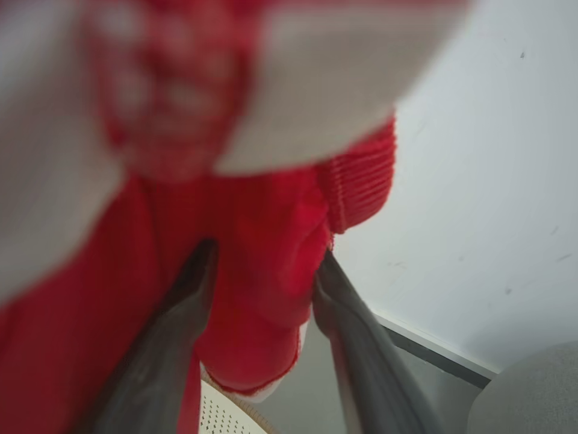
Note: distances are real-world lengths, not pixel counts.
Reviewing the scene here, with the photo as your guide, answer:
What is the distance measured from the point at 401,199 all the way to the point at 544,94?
234 millimetres

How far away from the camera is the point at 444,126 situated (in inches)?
18.06

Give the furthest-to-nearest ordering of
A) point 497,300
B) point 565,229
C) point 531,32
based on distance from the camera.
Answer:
point 497,300, point 565,229, point 531,32

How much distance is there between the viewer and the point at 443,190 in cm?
49.3

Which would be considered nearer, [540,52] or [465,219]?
[540,52]

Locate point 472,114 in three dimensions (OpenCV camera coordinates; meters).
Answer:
(0.265, -0.148, 0.434)

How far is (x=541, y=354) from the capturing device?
397 mm

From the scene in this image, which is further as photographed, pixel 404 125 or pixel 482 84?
pixel 404 125

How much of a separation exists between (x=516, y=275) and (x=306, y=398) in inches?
17.21

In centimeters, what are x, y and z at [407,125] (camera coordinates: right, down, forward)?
(19.1, -14.6, 48.4)

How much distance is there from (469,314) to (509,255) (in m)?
0.141

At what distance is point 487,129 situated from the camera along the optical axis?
43.1cm

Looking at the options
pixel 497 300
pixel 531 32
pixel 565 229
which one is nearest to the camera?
pixel 531 32

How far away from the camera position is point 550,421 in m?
0.305

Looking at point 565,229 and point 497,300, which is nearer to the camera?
point 565,229

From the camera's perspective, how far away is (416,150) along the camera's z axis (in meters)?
0.492

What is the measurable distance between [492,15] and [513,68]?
0.234 ft

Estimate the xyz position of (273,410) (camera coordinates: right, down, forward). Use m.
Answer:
(-0.028, 0.373, 0.523)

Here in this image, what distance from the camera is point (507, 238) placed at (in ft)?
1.534

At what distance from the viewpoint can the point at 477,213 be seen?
0.479 m

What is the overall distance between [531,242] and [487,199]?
0.310 feet

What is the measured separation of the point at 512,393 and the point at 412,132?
414mm

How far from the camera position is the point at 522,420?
34.0 centimetres
